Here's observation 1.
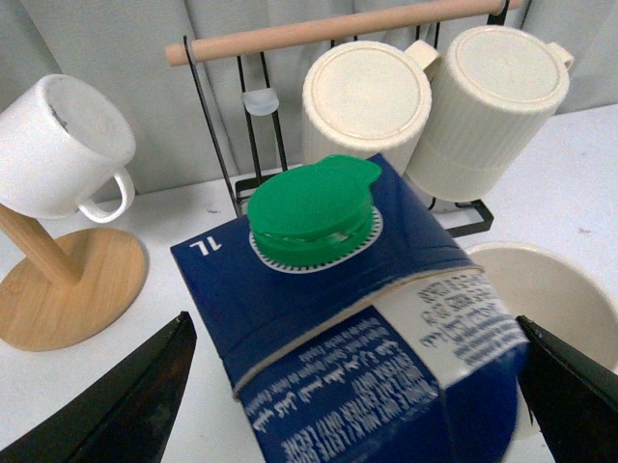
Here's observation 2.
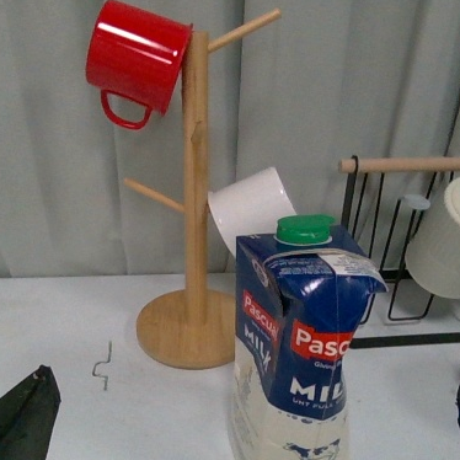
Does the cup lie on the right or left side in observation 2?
Left
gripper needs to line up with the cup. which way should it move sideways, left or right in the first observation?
Left
